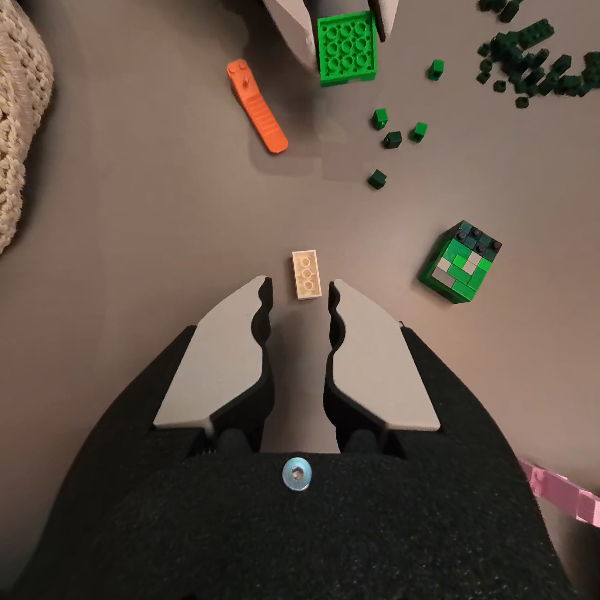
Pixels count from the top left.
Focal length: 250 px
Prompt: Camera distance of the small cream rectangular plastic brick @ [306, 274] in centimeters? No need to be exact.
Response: 17

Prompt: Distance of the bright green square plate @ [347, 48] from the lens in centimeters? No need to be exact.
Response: 15

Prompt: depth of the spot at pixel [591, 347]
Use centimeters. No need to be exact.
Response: 19

